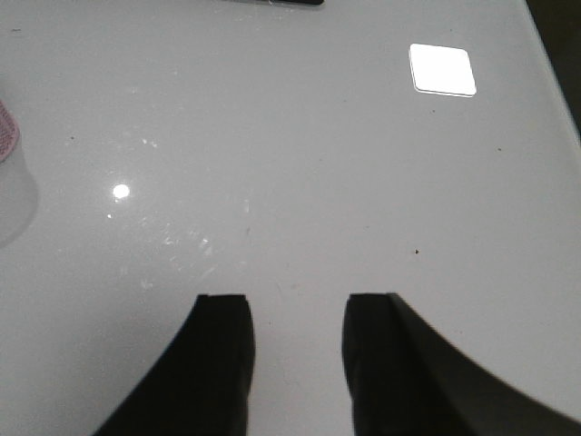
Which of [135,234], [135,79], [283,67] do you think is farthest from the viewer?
[283,67]

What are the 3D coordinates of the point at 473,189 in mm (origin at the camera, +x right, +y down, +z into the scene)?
(182, -18, 441)

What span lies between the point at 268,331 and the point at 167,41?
13.01 inches

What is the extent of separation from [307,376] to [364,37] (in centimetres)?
38.9

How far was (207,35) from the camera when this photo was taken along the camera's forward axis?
50.0 cm

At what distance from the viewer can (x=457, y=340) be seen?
0.364 m

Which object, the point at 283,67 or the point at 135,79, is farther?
the point at 283,67

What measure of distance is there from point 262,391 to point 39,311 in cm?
17.5

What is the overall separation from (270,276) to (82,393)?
0.517 feet

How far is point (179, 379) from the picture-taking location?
0.262 ft

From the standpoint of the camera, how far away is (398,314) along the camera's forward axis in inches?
3.97

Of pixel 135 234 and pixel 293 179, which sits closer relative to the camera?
pixel 135 234

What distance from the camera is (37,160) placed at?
1.298 ft

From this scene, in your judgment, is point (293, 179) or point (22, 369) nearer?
point (22, 369)

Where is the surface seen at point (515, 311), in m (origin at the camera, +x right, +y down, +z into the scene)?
(0.193, 0.088, 0.383)

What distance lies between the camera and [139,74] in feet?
1.504

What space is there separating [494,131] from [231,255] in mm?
315

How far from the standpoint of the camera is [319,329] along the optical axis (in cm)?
35.3

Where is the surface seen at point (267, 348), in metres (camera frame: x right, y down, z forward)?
(-0.015, 0.107, 0.341)

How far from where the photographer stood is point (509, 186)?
1.469ft

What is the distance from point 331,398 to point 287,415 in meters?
0.035

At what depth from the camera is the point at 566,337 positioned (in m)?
0.377

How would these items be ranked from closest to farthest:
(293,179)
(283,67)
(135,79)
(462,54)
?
(293,179) → (135,79) → (283,67) → (462,54)
